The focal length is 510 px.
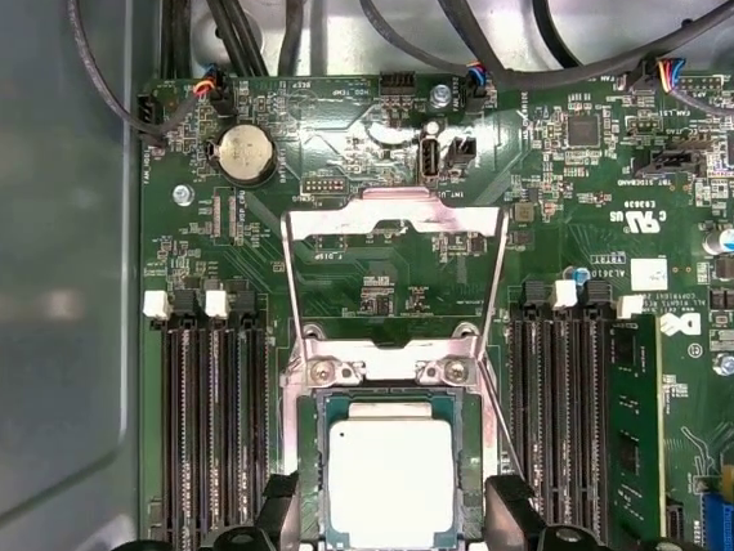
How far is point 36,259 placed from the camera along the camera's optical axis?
132 millimetres

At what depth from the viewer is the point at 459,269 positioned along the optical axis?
184 mm

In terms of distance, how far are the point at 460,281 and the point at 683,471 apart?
0.105 meters

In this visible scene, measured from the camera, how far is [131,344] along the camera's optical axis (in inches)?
7.02

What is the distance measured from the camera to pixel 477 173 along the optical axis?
0.187 meters

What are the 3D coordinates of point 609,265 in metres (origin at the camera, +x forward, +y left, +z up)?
(0.184, -0.088, 0.003)

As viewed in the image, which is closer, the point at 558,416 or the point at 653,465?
the point at 653,465

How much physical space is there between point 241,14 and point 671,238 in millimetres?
184

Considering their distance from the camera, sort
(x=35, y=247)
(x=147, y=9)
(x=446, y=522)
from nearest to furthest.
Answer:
(x=35, y=247) < (x=446, y=522) < (x=147, y=9)

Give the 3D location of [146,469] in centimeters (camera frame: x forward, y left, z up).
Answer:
(17.9, 7.9, -6.9)

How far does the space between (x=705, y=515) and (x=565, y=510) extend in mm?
50

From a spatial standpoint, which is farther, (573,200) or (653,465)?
(573,200)

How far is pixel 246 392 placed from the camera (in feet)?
0.590

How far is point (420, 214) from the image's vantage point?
0.137 m

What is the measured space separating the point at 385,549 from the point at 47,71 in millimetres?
181

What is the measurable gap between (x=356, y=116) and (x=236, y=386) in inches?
4.22

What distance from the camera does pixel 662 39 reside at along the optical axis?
17.8 cm

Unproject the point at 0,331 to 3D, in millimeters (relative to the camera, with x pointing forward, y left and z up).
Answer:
(118, 86, -13)

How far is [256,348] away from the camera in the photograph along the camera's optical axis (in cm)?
18.1

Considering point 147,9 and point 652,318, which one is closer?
point 652,318

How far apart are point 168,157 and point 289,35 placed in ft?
0.226

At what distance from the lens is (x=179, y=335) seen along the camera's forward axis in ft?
0.586

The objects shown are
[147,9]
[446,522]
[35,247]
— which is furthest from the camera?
[147,9]
